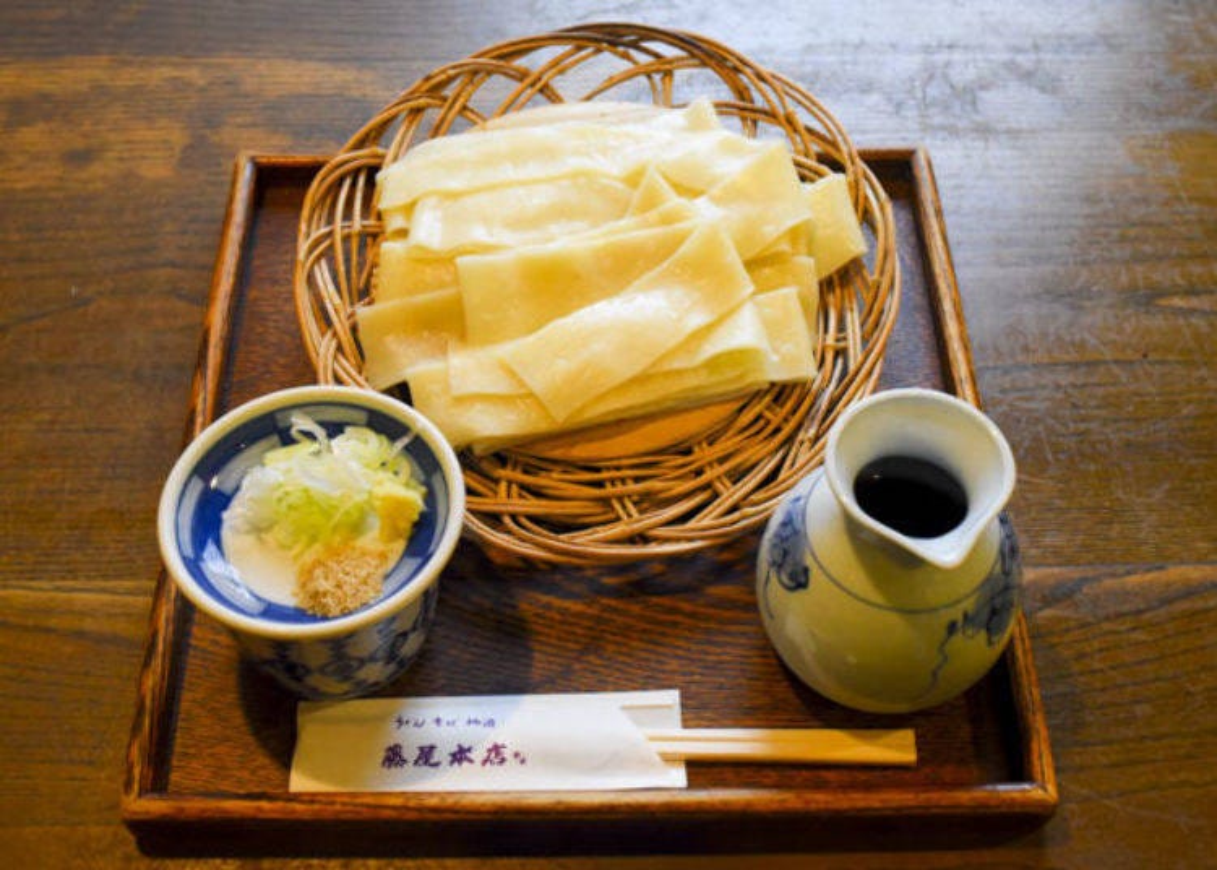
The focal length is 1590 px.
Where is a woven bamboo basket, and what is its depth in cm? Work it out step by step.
Pixel: (695, 463)
Opposite edges: (417, 83), (787, 487)
Span in the image = √((787 − 417)² + (487 − 83)²) = 548 px
True span ≈ 20.5 cm
Distance from the camera = focal length × true span ÷ span in the image = 1590 × 20.5 ÷ 548 = 59.5 cm
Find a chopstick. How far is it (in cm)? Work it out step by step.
Pixel: (786, 745)
Opposite edges: (649, 742), (915, 749)
Span in the image = √((915 − 649)² + (749 − 742)²) = 266 px
True span ≈ 8.6 cm
Distance from the camera = focal length × true span ÷ span in the image = 1590 × 8.6 ÷ 266 = 51.4 cm
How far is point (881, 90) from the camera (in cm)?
73.6
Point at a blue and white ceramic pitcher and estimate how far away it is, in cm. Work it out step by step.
Pixel: (896, 555)
Opposite edges: (854, 705), (941, 393)
Span in the image = √((941 − 854)² + (705 − 393)²) = 324 px
True span ≈ 9.7 cm
Distance from the camera = focal length × true span ÷ span in the image = 1590 × 9.7 ÷ 324 = 47.6 cm
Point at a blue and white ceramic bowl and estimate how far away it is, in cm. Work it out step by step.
Pixel: (291, 627)
Opposite edges: (229, 413), (395, 676)
Span in the image = √((395 − 229)² + (676 − 413)²) = 311 px
True span ≈ 9.8 cm
Distance from the camera = focal length × true span ÷ span in the image = 1590 × 9.8 ÷ 311 = 50.1 cm
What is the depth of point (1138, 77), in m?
0.744
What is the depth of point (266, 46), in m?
0.755
